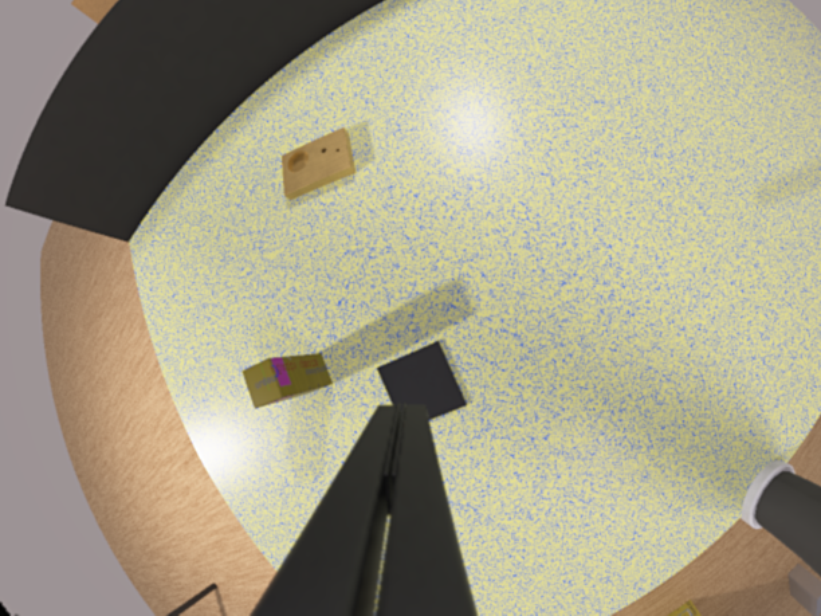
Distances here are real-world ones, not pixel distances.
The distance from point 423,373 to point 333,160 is 24.6 cm.
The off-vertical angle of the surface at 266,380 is 90 deg.
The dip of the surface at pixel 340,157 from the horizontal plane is 1 deg.
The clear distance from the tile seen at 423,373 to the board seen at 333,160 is 20.2 cm.
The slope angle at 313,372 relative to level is 90 deg.
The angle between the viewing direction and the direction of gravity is 15 deg.
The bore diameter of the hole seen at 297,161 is 3.0 cm.
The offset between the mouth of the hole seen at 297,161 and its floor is 1.1 cm.
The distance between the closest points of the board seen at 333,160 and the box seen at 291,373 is 18.2 cm.
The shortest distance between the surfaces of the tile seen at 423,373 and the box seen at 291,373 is 5.2 cm.
